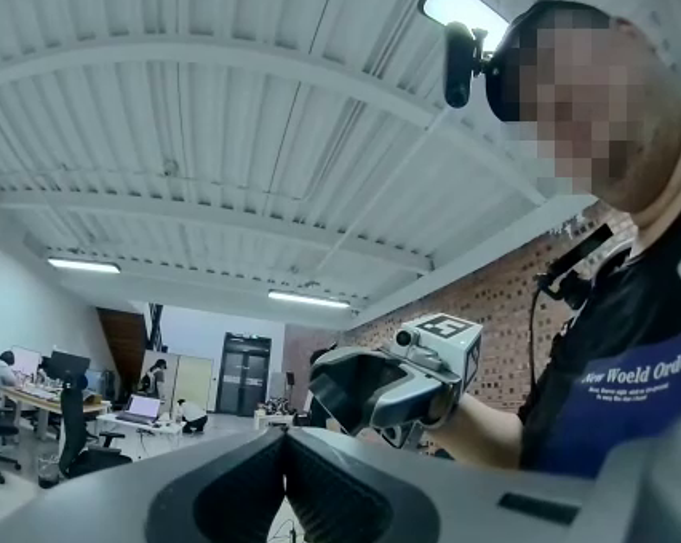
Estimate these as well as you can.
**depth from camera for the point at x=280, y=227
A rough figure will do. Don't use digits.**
two hundred thirty-two centimetres

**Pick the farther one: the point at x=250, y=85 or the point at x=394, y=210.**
the point at x=394, y=210

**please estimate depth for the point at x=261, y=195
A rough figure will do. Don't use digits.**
two hundred six centimetres

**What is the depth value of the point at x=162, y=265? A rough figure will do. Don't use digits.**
two hundred ninety-eight centimetres

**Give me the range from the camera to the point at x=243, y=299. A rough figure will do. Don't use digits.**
three hundred seventy-two centimetres

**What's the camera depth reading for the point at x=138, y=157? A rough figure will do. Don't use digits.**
one hundred forty-six centimetres

